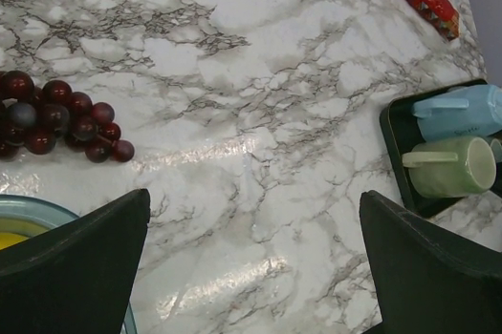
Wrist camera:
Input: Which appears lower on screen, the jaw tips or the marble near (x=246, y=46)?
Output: The jaw tips
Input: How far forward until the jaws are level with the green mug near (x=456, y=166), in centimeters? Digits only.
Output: 22.3
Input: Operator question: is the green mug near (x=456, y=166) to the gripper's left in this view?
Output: No
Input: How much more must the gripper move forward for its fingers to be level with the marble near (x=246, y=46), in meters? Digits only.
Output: 0.300
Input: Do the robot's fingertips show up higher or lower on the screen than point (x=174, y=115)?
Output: Lower
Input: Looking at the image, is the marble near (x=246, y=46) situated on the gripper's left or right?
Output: left
